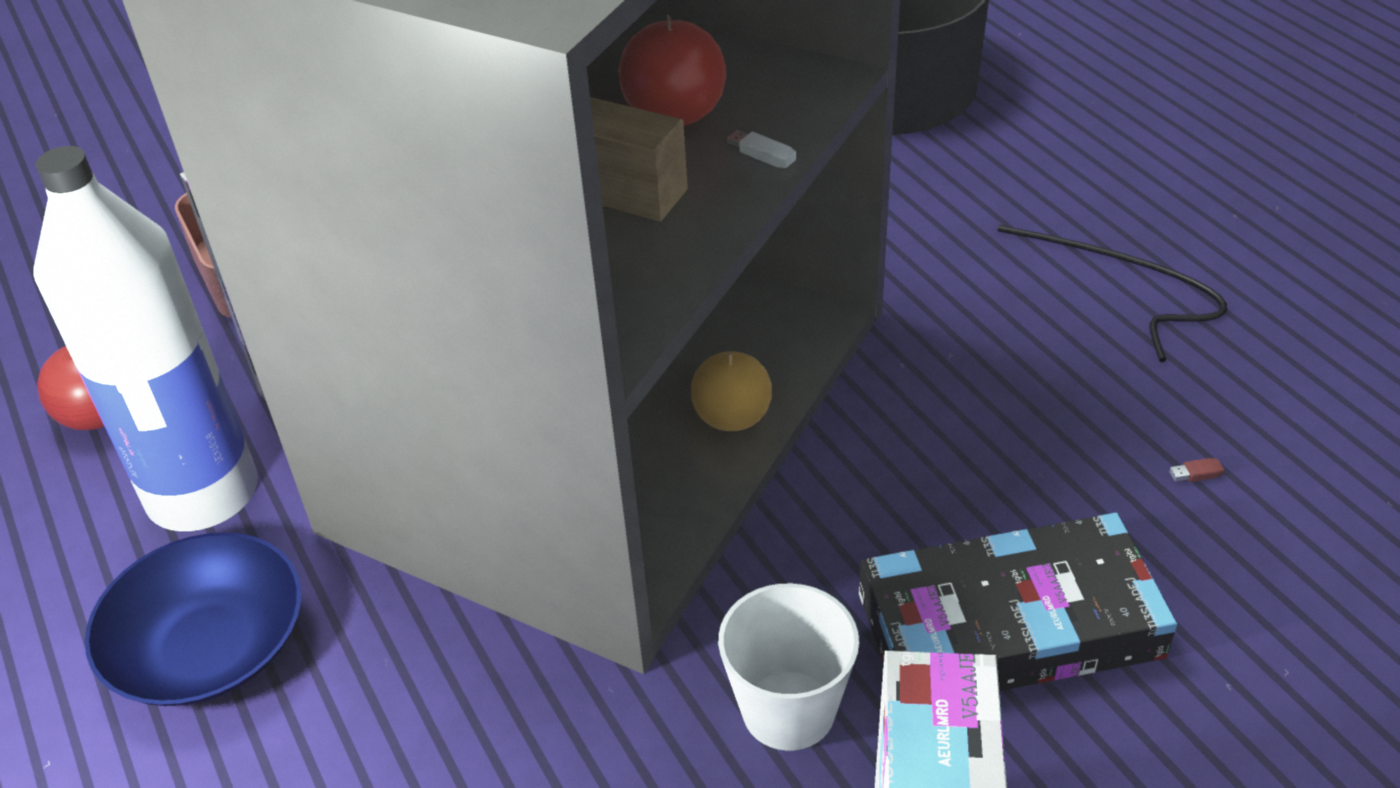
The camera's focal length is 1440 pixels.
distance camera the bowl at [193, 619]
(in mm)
That's 1032 mm.
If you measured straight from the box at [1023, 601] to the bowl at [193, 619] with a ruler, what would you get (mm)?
Estimated: 584 mm.
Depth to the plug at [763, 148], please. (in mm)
That's 979 mm.
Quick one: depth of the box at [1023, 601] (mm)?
I'd say 965 mm.
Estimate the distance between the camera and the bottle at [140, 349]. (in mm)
Somewhere near 975 mm.
